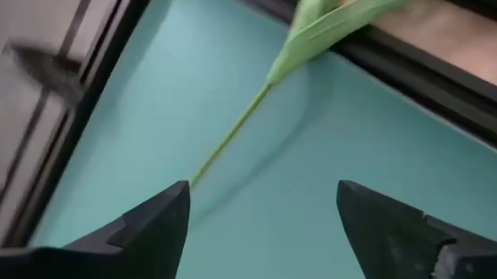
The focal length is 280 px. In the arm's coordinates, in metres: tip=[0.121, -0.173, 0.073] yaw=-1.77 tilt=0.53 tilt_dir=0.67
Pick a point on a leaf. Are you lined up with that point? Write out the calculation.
Leaf: pixel (231, 136)
Spot straight below the gripper: (313, 167)
Gap right in the image: about -0.065 m
Gap up in the image: about 0.022 m
Image right, in the arm's axes = (cos(yaw), sin(yaw)) = (cos(-1.77), sin(-1.77)) = (-0.198, -0.980)
Image up, in the arm's axes = (-sin(yaw), cos(yaw)) = (0.980, -0.198)
Move = gap right * image right + gap up * image up = -0.065 * (-0.198, -0.980) + 0.022 * (0.980, -0.198) = (0.034, 0.059) m
New position = tip + move = (0.121, -0.173) + (0.034, 0.059) = (0.155, -0.114) m
Distance to move = sqrt(0.034^2 + 0.059^2) = 0.068 m
Lined up (within 0.02 m)? 0.068 >= 0.02, so no
